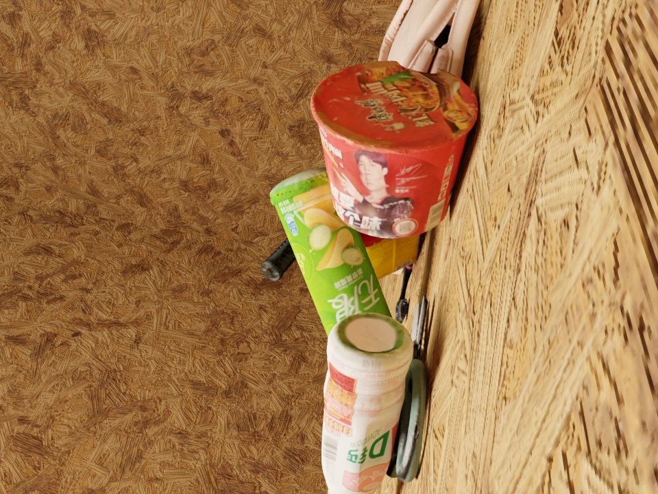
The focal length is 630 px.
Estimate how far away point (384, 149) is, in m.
0.49
